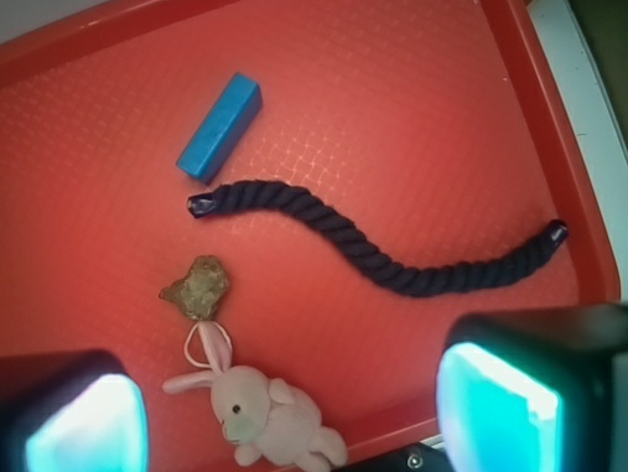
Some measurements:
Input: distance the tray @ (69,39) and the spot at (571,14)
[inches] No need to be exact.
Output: 13 inches
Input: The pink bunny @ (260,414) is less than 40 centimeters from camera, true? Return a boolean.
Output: true
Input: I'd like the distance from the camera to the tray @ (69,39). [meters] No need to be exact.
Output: 0.23 meters
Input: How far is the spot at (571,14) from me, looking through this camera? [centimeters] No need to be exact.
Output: 26 centimeters
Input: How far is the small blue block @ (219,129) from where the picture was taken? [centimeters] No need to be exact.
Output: 22 centimeters
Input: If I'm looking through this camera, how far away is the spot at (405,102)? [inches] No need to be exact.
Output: 10 inches
